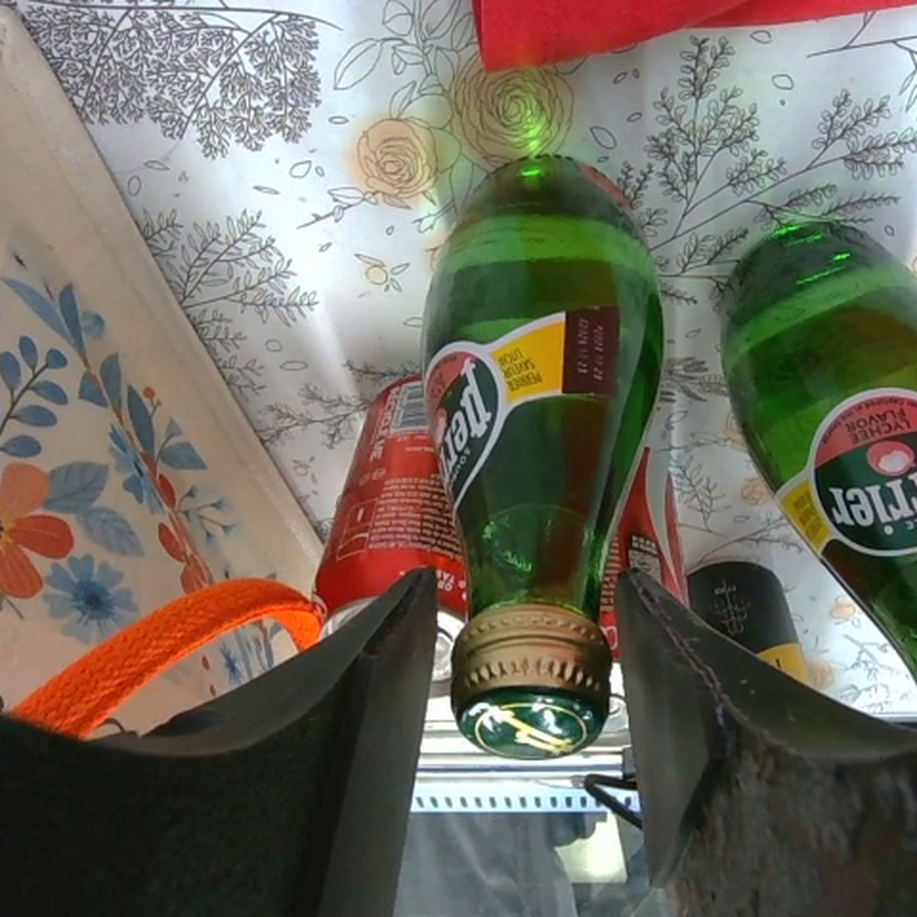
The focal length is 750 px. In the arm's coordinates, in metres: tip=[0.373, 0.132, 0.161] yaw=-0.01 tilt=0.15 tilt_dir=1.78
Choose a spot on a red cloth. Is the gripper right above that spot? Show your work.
Red cloth: at (524, 33)
Where the gripper would land: (524, 560)
Error right in the image ~ -0.006 m
Error up in the image ~ 0.066 m
Image right, in the arm's axes = (cos(yaw), sin(yaw)) = (cos(-0.01), sin(-0.01)) = (1.000, -0.010)
Image up, in the arm's axes = (-sin(yaw), cos(yaw)) = (0.010, 1.000)
Move = error right * image right + error up * image up = -0.006 * (1.000, -0.010) + 0.066 * (0.010, 1.000) = (-0.005, 0.066) m
New position = tip + move = (0.373, 0.132) + (-0.005, 0.066) = (0.368, 0.198) m
Distance to move = sqrt((-0.005)**2 + 0.066**2) = 0.066 m
Lined up (within 0.02 m)? 0.066 >= 0.02, so no
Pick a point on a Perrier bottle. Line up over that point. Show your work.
Perrier bottle: at (545, 335)
Where the gripper would land: (524, 560)
Error right in the image ~ 0.003 m
Error up in the image ~ 0.023 m
Image right, in the arm's axes = (cos(yaw), sin(yaw)) = (cos(-0.01), sin(-0.01)) = (1.000, -0.010)
Image up, in the arm's axes = (-sin(yaw), cos(yaw)) = (0.010, 1.000)
Move = error right * image right + error up * image up = 0.003 * (1.000, -0.010) + 0.023 * (0.010, 1.000) = (0.003, 0.023) m
New position = tip + move = (0.373, 0.132) + (0.003, 0.023) = (0.376, 0.155) m
Distance to move = sqrt(0.003**2 + 0.023**2) = 0.023 m
Lined up already (within 0.02 m)? 0.023 >= 0.02, so no
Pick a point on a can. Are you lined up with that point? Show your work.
Can: at (392, 526)
Where the gripper would land: (524, 560)
Error right in the image ~ -0.045 m
Error up in the image ~ -0.057 m (as if seen from straight overhead; perspective puts the point's pixel above the landing spot)
Image right, in the arm's axes = (cos(yaw), sin(yaw)) = (cos(-0.01), sin(-0.01)) = (1.000, -0.010)
Image up, in the arm's axes = (-sin(yaw), cos(yaw)) = (0.010, 1.000)
Move = error right * image right + error up * image up = -0.045 * (1.000, -0.010) + (-0.057) * (0.010, 1.000) = (-0.046, -0.057) m
New position = tip + move = (0.373, 0.132) + (-0.046, -0.057) = (0.327, 0.075) m
Distance to move = sqrt((-0.046)**2 + (-0.057)**2) = 0.073 m
Lined up (within 0.02 m)? 0.073 >= 0.02, so no
